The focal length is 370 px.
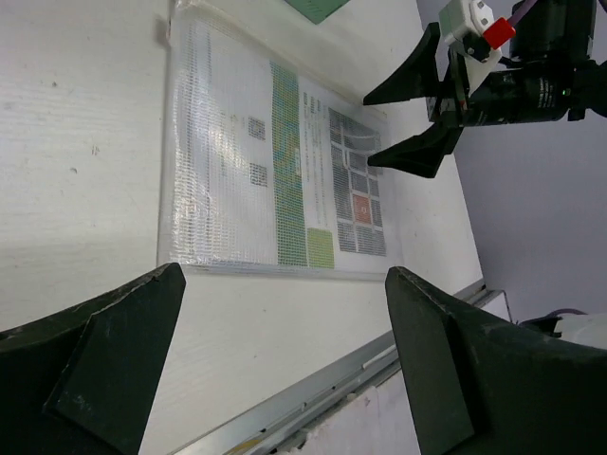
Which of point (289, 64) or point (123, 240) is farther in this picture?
point (289, 64)

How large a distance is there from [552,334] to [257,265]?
0.360 metres

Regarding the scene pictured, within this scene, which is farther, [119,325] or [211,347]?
[211,347]

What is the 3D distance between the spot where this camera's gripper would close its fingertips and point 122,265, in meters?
0.139

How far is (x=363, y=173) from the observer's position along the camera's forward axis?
1.508 ft

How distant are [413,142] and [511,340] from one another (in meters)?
0.356

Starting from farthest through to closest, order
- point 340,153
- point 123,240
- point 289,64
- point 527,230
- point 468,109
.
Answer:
point 527,230 → point 340,153 → point 289,64 → point 468,109 → point 123,240

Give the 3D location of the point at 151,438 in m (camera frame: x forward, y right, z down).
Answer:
(0.232, -0.092, 0.131)

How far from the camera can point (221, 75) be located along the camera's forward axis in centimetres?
32.2

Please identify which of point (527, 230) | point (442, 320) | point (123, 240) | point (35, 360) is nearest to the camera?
point (35, 360)

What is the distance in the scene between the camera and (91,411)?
0.285ft

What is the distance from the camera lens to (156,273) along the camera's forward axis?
132 mm

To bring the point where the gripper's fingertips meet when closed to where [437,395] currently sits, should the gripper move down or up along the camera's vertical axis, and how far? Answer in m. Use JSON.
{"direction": "down", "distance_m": 0.025}

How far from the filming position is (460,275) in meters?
0.625

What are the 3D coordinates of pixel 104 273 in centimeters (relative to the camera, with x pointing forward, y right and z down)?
(22.9, -11.9, 2.6)

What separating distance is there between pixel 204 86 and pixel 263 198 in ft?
0.345

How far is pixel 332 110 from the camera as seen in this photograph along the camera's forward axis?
43.6cm

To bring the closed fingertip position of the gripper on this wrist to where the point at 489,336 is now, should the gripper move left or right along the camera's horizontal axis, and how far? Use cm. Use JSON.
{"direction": "right", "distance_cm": 4.5}

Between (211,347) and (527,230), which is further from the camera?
(527,230)

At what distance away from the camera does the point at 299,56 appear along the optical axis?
1.347ft

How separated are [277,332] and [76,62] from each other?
248 mm

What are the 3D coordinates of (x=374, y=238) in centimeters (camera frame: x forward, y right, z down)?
(45.0, 9.4, 0.9)

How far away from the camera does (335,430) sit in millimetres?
344

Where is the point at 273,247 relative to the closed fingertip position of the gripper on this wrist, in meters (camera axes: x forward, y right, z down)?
(0.182, -0.015, -0.002)

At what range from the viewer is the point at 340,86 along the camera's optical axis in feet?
1.507

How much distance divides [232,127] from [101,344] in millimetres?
259

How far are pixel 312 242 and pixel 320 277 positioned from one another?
0.036 meters
